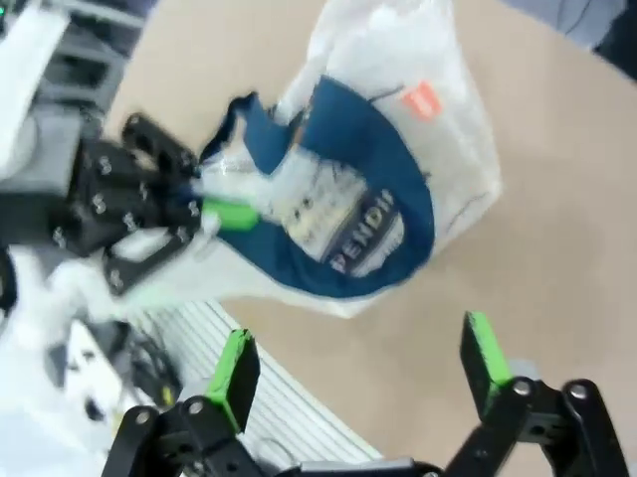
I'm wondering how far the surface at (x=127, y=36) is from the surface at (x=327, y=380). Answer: 249.2 cm
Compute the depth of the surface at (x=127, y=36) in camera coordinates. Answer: 189.5 cm
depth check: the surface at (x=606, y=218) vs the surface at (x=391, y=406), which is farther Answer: the surface at (x=391, y=406)
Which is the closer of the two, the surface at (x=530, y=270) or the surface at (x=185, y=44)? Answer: the surface at (x=530, y=270)
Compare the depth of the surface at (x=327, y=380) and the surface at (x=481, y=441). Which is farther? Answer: the surface at (x=327, y=380)
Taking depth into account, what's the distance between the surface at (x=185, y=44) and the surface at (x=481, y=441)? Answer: 72.8 cm
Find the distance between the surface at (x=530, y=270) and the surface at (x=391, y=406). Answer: 26.1 cm
